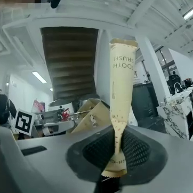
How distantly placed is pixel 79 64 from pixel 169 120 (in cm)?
247.5

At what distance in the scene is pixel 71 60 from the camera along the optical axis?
7.051 feet

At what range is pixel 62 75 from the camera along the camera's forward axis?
2334 millimetres

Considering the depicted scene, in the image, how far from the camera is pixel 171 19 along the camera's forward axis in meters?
1.01

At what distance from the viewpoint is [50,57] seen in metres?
1.87

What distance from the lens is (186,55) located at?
266.8cm

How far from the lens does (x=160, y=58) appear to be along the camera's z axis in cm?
510.9

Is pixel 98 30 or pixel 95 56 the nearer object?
pixel 98 30

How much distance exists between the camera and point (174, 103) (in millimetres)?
1041

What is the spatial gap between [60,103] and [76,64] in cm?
113.1

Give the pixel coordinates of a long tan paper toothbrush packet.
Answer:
(122, 82)

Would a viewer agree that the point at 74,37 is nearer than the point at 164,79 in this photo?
No

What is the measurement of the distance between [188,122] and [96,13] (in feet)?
8.78

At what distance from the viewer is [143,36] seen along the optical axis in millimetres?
1434

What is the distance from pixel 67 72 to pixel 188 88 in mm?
4282

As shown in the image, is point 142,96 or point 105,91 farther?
point 105,91

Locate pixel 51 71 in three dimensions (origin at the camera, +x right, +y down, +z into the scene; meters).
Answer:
(-1.290, -0.655, 2.221)

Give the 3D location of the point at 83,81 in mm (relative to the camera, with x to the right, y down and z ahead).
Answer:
(-442, -477, 2724)
